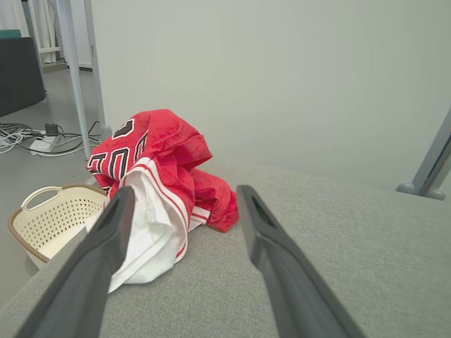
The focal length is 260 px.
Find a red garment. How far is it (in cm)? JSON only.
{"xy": [157, 144], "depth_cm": 25.9}
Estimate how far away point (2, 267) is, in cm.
72.1
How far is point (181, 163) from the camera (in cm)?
28.6
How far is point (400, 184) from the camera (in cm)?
68.2
